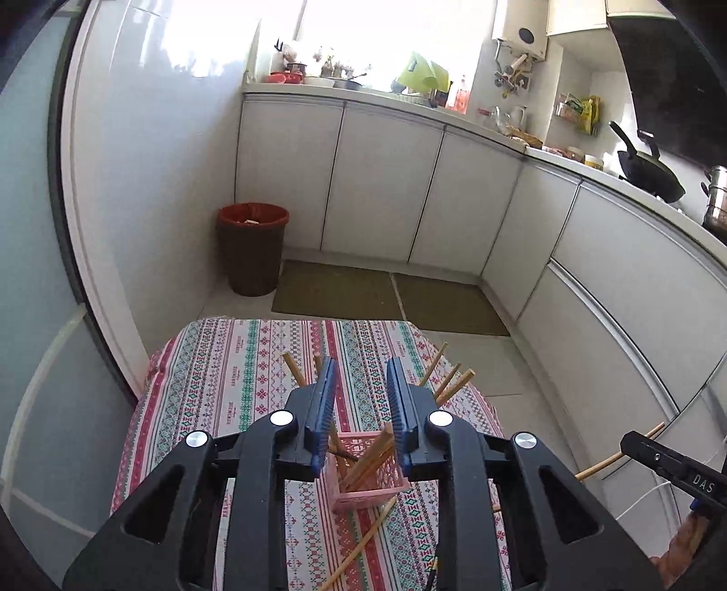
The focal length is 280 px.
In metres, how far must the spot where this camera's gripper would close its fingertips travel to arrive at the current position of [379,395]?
0.35

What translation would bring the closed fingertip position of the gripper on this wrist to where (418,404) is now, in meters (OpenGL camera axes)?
(0.019, -0.002, 0.041)

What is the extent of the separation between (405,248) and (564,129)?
121.8 centimetres

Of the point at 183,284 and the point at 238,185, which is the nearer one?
the point at 183,284

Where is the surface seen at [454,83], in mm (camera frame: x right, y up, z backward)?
(549, 1294, -1272)

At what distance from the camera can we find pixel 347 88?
43.55 inches

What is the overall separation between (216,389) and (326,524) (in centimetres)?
26.7

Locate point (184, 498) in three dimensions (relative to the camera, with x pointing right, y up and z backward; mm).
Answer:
(-42, -47, -42)

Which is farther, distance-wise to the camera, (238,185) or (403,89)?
(403,89)

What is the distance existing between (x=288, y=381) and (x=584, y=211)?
3.275 feet

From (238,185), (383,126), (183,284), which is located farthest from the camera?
(238,185)

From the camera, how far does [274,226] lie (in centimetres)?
88.3

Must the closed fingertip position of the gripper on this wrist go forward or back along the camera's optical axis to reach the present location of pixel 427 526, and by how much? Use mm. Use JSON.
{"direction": "forward", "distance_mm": 144}

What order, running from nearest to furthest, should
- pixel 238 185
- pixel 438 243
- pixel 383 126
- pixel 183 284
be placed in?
pixel 183 284 → pixel 383 126 → pixel 238 185 → pixel 438 243

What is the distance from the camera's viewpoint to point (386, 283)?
1280 millimetres

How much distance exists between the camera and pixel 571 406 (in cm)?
67.3

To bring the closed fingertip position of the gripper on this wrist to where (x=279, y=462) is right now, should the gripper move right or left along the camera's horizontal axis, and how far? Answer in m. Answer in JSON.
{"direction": "left", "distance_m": 0.023}

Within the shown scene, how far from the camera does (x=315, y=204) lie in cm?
110.5

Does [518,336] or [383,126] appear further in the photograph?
[518,336]

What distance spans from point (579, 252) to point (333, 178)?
956mm

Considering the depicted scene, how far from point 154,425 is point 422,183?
3.826 ft

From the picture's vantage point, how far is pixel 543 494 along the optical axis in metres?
0.04

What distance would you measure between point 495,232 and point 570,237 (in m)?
0.48

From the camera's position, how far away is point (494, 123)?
4.078 ft

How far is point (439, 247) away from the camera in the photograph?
4.141ft

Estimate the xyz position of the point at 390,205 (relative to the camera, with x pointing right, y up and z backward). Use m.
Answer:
(0.111, 0.383, -1.131)

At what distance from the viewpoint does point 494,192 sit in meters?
1.10
